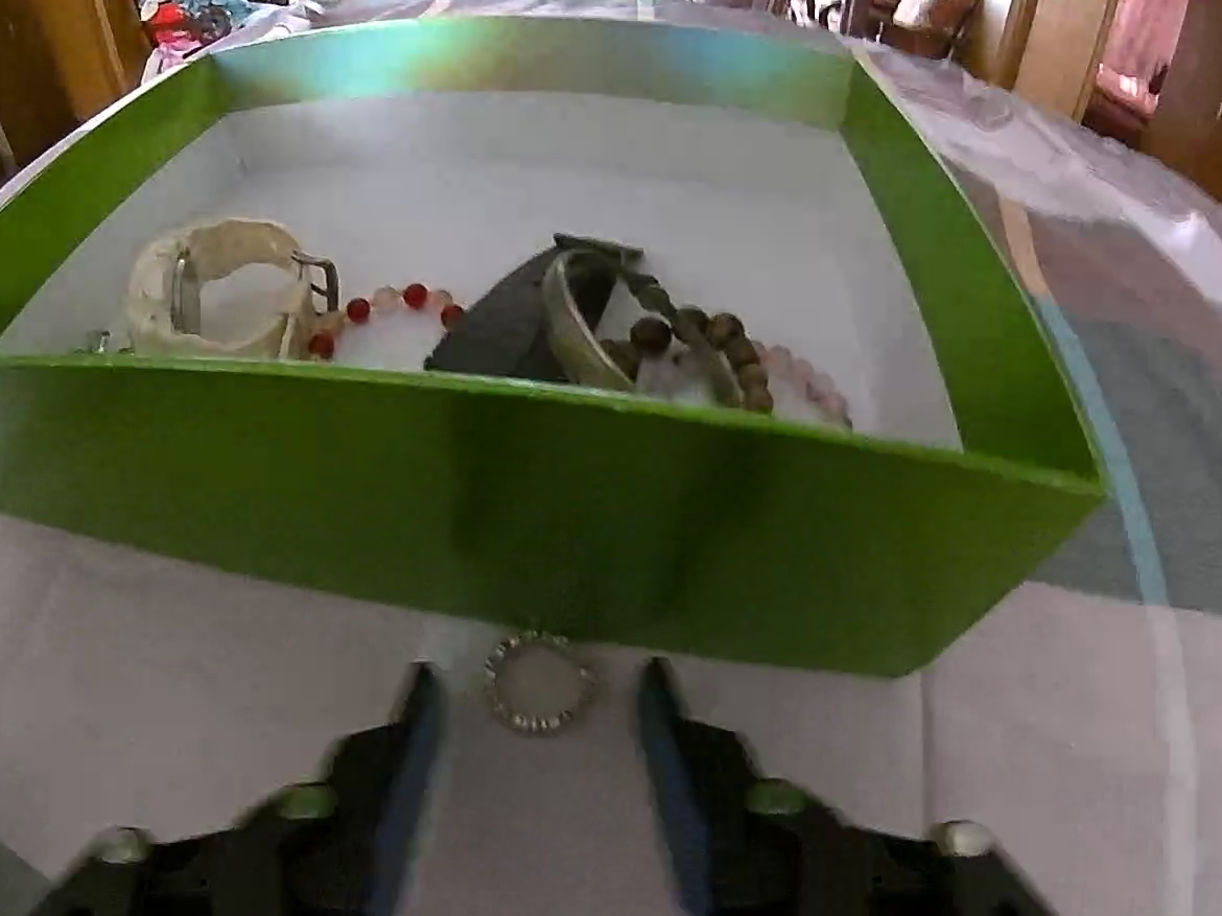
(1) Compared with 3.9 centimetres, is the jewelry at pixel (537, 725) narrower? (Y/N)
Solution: Y.
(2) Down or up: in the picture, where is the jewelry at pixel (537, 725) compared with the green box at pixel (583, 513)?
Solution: down
